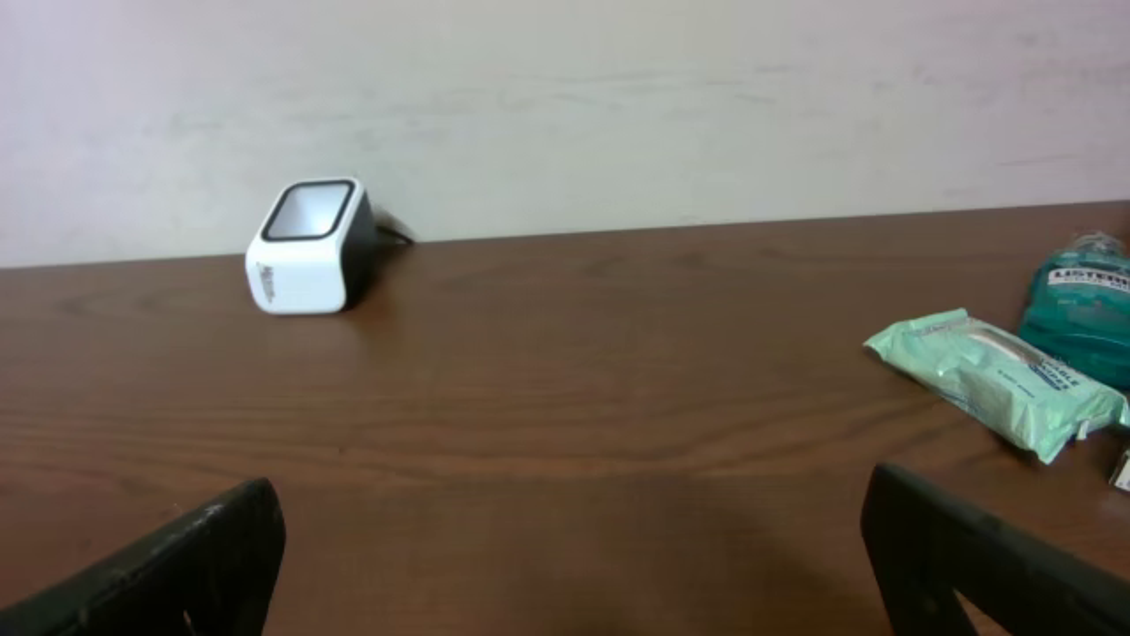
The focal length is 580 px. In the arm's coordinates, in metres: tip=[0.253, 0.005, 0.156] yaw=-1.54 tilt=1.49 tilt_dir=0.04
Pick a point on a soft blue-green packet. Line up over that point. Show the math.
Soft blue-green packet: pixel (1017, 389)
Going straight down, the gripper lands: below the image
Gap right in the image ≈ 0.235 m
Gap up in the image ≈ 0.185 m
Image right, in the arm's axes = (cos(yaw), sin(yaw)) = (cos(-1.54), sin(-1.54)) = (0.031, -1.000)
Image up, in the arm's axes = (-sin(yaw), cos(yaw)) = (1.000, 0.031)
Move = gap right × image right + gap up × image up = 0.235 × (0.031, -1.000) + 0.185 × (1.000, 0.031) = (0.192, -0.229) m
New position = tip + move = (0.253, 0.005) + (0.192, -0.229) = (0.445, -0.224) m
Distance to move = √(0.192² + (-0.229)²) = 0.299 m
Lined up before the move (within 0.02 m)? 0.299 ≥ 0.02, so no
